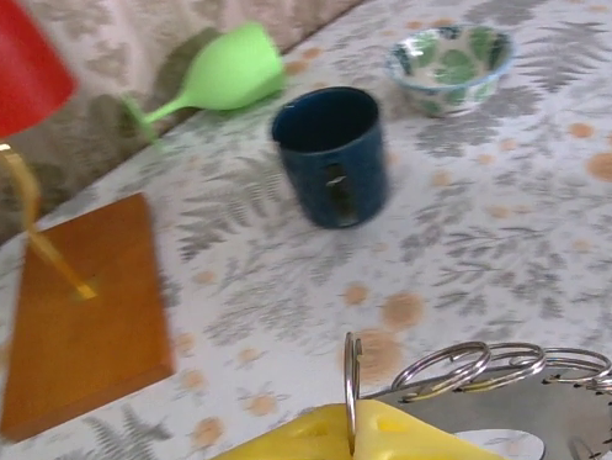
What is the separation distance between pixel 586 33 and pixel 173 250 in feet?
1.671

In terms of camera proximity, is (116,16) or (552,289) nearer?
(552,289)

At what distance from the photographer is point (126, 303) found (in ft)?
1.275

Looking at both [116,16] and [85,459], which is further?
[116,16]

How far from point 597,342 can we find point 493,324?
0.064 meters

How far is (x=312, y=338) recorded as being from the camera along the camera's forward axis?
0.341 meters

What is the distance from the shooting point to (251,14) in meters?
0.635

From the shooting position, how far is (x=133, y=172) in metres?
0.556

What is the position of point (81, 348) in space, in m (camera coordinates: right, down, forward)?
(-0.167, 0.089, 0.368)

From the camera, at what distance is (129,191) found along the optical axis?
529mm

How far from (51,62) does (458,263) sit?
0.314 meters

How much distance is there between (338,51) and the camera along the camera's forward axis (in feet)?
2.109

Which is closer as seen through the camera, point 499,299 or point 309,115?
point 499,299

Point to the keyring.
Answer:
(551,406)

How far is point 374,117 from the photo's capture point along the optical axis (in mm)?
379

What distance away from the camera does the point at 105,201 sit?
0.528m

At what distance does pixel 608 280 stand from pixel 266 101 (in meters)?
0.423

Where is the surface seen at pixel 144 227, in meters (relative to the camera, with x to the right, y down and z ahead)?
(-0.147, -0.002, 0.452)
